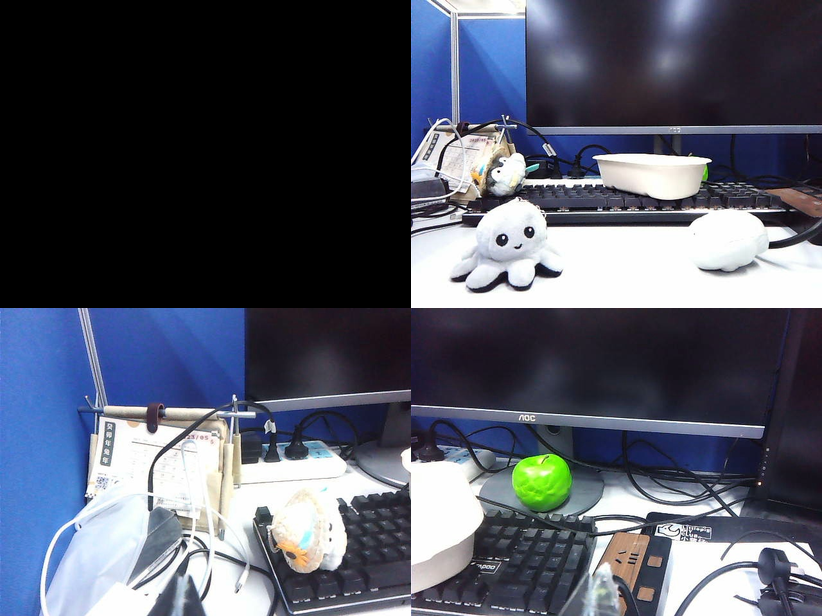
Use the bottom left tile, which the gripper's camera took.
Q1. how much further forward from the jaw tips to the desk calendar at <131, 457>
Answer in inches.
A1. 11.1 in

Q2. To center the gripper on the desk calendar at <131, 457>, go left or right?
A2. left

